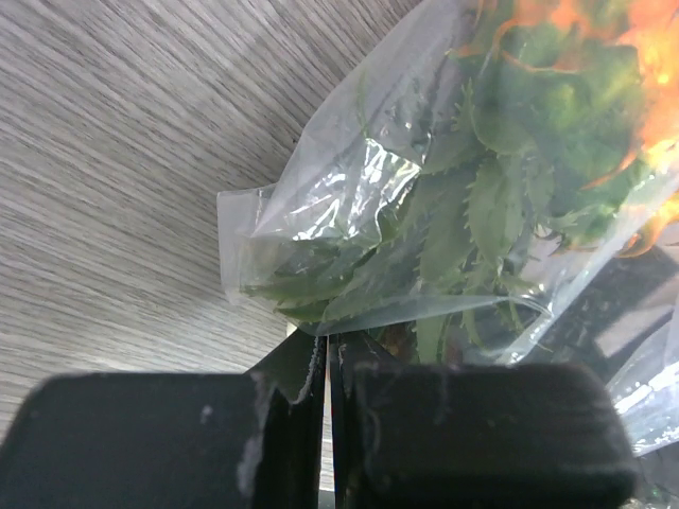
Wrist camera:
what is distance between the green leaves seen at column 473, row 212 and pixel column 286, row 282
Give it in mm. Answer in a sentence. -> The actual distance between the green leaves seen at column 473, row 212 and pixel column 286, row 282 is close to 56 millimetres.
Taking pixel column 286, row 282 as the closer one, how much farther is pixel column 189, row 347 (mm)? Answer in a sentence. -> From the camera, pixel column 189, row 347 is more distant than pixel column 286, row 282 by 33 millimetres.
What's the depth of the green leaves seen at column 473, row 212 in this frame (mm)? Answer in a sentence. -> The green leaves seen at column 473, row 212 lie at roughly 117 millimetres from the camera.
